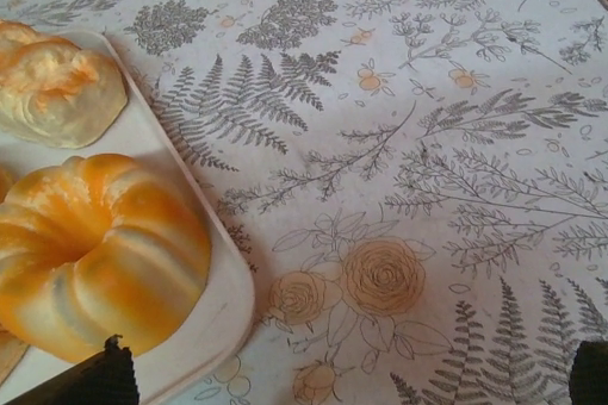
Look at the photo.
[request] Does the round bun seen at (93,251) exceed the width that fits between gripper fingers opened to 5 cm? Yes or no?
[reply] yes
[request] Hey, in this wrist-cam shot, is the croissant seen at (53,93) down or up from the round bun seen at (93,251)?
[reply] up
